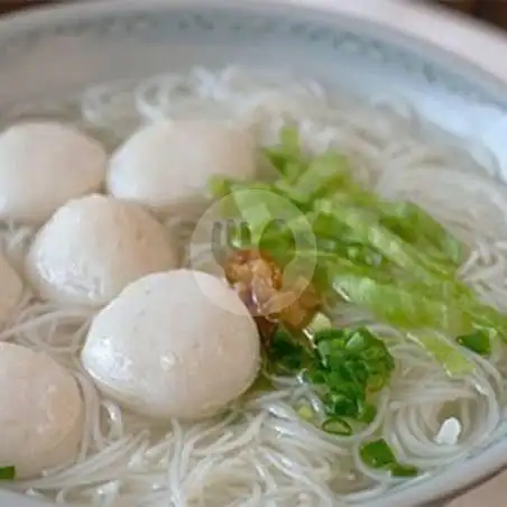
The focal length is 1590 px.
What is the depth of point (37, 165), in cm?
36.7
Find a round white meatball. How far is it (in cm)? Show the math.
Position in the image: (173, 346)
Opposite edges: (83, 352), (258, 339)
Size in the image = √((258 − 83)² + (352 − 339)²) = 175 px
Physical size ≈ 3.6 cm
Distance = focal length × physical size ÷ size in the image = 1590 × 3.6 ÷ 175 = 32.7 cm
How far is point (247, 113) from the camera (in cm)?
40.5
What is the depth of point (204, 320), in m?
0.33
